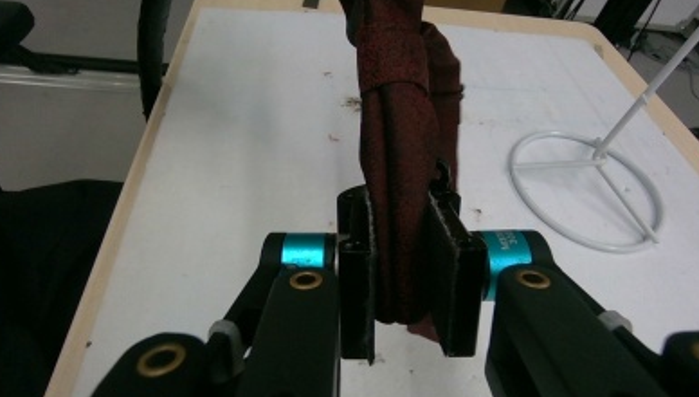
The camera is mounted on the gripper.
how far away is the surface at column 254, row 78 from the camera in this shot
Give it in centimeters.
Roughly 39.1 centimeters from the viewpoint.
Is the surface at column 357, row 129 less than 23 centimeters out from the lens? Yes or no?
no
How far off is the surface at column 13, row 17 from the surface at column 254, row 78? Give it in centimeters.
My estimate is 27.3 centimeters.
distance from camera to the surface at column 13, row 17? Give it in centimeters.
The camera is 42.0 centimeters from the surface at column 13, row 17.
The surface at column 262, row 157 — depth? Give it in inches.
The camera is 12.7 inches from the surface at column 262, row 157.
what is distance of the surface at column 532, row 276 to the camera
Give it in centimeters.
6.9 centimeters.
